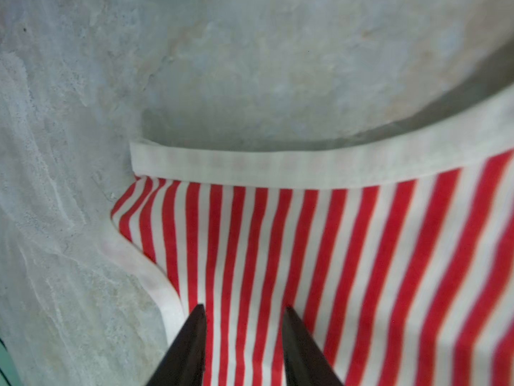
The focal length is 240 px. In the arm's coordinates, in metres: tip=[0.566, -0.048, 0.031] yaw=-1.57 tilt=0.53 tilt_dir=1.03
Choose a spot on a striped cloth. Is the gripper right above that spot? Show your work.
Striped cloth: pixel (431, 274)
Spot straight below the gripper: (245, 309)
Error right in the image ≈ 0.058 m
Error up in the image ≈ 0.030 m
Image right, in the arm's axes = (cos(yaw), sin(yaw)) = (cos(-1.57), sin(-1.57)) = (0.001, -1.000)
Image up, in the arm's axes = (-sin(yaw), cos(yaw)) = (1.000, 0.001)
Move = error right × image right + error up × image up = 0.058 × (0.001, -1.000) + 0.030 × (1.000, 0.001) = (0.030, -0.058) m
Goal = tip + move = (0.566, -0.048) + (0.030, -0.058) = (0.596, -0.106) m
Length of the move = √(0.030² + (-0.058)²) = 0.065 m
Lined up (within 0.02 m)? 0.065 ≥ 0.02, so no
